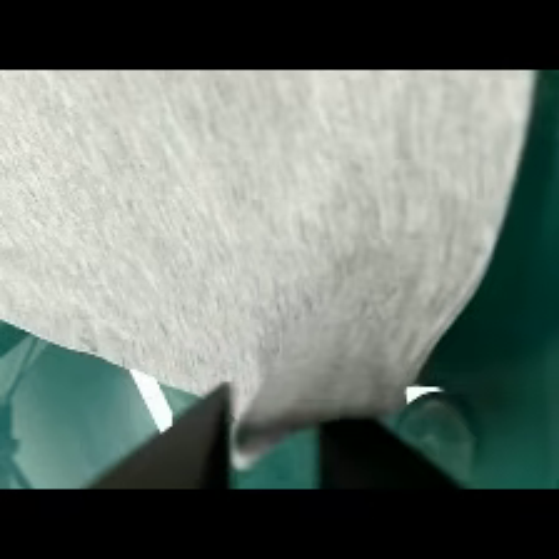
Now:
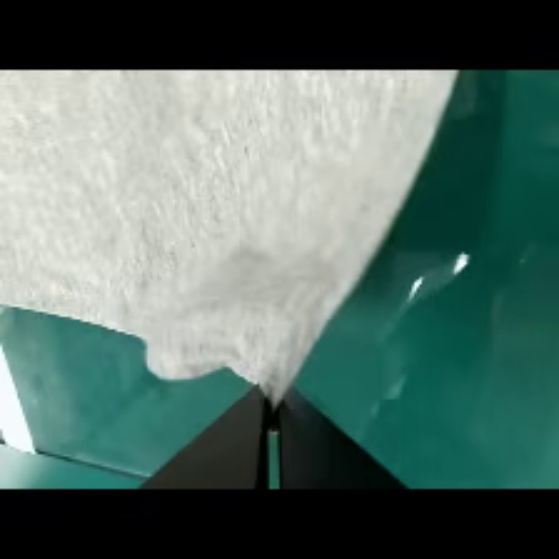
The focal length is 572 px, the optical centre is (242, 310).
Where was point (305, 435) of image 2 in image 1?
on the gripper
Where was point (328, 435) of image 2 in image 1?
on the gripper
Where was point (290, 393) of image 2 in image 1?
on the gripper
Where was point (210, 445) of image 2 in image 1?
on the gripper
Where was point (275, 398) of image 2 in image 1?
on the gripper
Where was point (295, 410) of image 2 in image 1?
on the gripper
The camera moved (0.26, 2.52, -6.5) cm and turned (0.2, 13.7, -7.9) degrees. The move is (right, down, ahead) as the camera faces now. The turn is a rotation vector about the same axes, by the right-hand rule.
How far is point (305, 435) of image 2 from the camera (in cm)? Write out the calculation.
Match in image 1: it moves with the camera, so can't triangulate
Depth by eye ≈ 12.8 cm
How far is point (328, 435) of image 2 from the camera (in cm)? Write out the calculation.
Match in image 1: it moves with the camera, so can't triangulate
Depth by eye ≈ 12.7 cm
